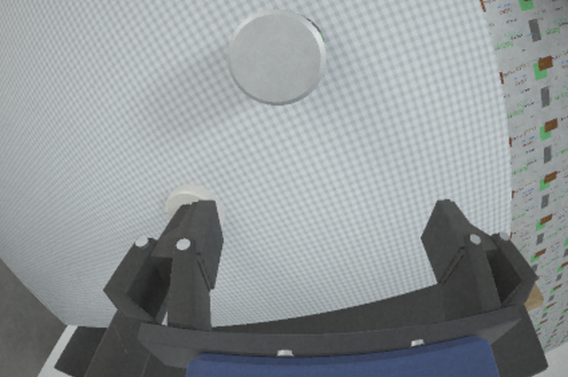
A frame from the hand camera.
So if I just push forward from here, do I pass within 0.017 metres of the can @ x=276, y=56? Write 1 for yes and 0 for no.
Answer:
0
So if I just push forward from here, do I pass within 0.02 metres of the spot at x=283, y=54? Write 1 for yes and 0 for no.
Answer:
0
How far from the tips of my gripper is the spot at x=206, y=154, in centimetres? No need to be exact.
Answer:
Distance is 29 centimetres.
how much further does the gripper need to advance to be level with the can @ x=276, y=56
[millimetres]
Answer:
Approximately 128 millimetres.
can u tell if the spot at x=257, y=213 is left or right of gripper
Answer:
I'm going with left.
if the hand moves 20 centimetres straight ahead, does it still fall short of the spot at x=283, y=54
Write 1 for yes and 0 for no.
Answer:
0
